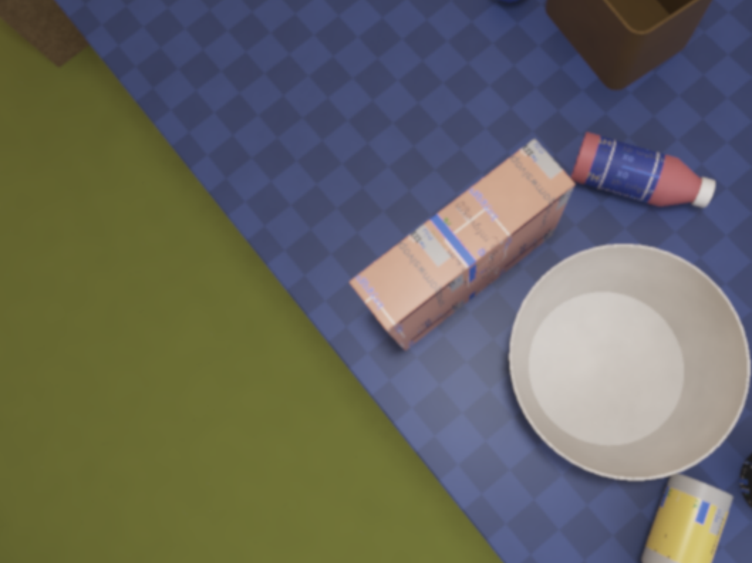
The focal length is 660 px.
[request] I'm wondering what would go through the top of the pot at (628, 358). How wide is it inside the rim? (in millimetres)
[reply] 211
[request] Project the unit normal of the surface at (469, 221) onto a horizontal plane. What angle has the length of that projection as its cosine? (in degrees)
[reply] 90
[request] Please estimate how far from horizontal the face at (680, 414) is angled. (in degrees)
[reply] 68
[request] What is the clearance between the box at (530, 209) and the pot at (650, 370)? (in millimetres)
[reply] 39
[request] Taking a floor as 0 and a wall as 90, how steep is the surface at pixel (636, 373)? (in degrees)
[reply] 0
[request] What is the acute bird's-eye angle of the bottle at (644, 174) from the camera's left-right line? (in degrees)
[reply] 20
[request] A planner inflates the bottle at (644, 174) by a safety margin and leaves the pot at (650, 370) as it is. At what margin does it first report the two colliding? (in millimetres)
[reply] 85
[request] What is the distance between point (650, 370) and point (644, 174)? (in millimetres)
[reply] 205
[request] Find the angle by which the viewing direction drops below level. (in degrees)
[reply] 76
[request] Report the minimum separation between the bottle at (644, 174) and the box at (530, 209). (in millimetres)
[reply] 50
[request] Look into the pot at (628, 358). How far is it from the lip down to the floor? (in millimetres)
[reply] 102
